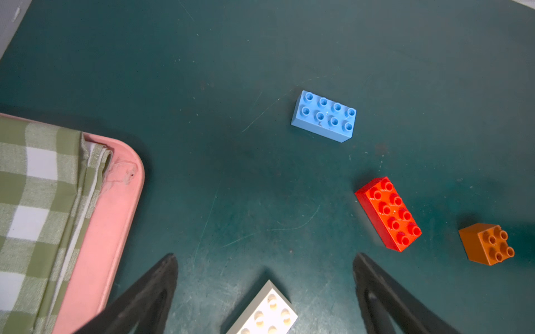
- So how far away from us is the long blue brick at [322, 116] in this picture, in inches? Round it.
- 8in
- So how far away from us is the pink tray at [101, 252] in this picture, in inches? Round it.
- 6in
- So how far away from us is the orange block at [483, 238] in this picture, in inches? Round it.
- 8in
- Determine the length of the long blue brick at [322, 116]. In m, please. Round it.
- 0.06m
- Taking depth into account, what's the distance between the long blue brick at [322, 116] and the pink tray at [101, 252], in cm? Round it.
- 23cm
